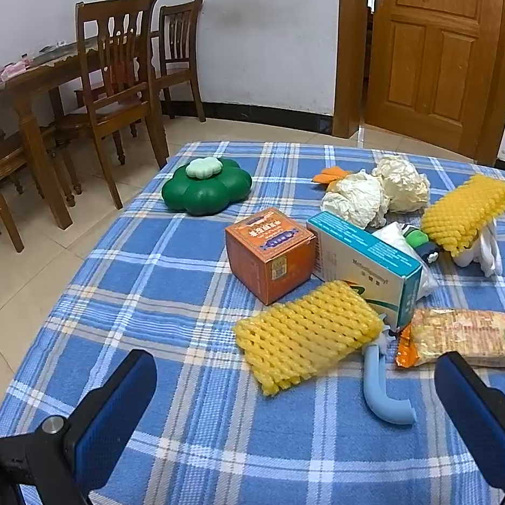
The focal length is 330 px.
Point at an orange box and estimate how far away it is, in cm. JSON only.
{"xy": [270, 249], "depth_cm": 21.6}
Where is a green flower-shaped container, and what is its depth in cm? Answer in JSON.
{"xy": [207, 196], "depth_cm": 31.1}
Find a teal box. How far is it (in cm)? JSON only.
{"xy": [387, 276], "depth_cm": 18.9}
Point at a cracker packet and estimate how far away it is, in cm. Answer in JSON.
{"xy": [491, 339], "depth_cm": 18.7}
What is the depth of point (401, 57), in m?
1.712
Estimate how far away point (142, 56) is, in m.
1.165
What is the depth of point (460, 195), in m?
0.266
